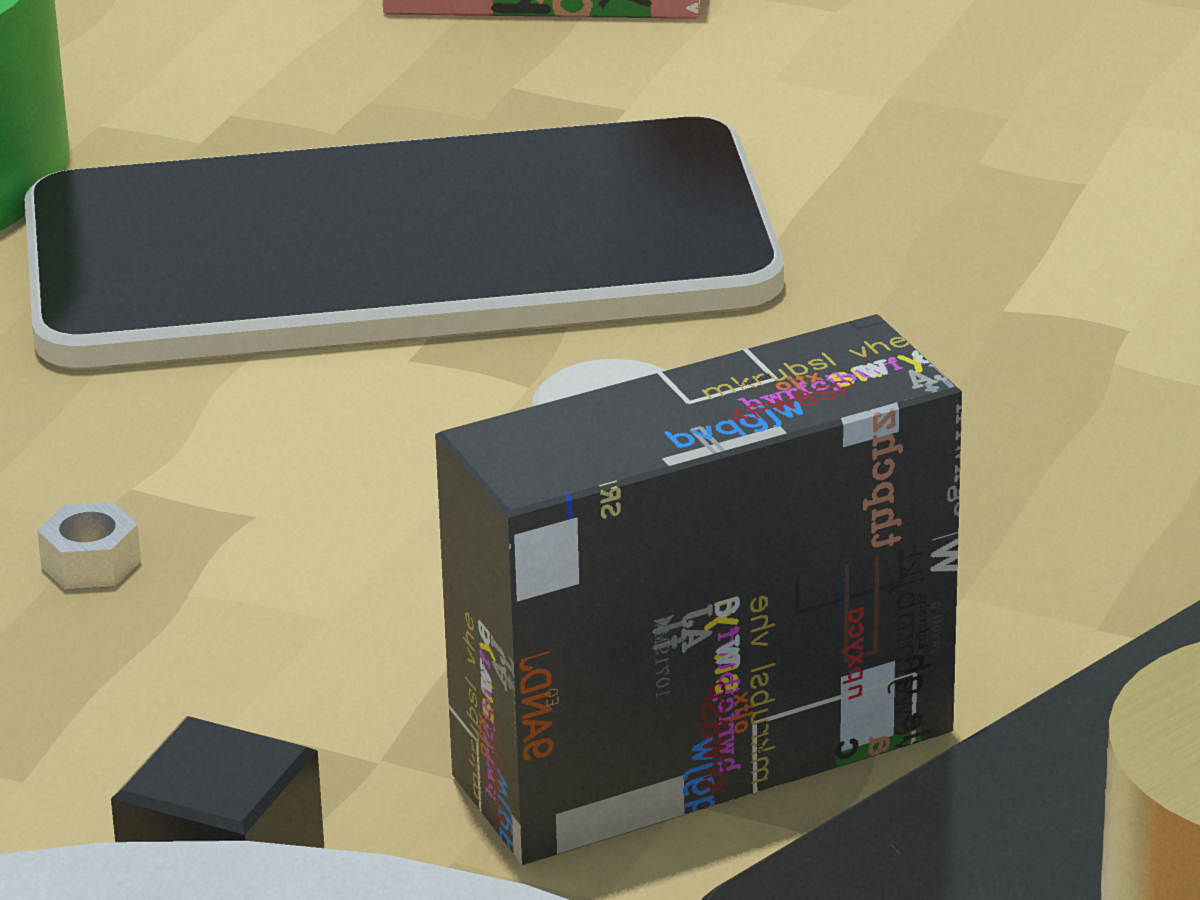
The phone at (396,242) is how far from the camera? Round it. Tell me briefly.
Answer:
The camera is 88 cm from the phone at (396,242).
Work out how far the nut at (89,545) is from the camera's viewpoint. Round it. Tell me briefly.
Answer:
It's 79 cm away.
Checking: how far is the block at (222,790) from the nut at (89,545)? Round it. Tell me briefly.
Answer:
That's roughly 11 cm.
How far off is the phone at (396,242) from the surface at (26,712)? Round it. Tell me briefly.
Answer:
Best guess: 16 cm.
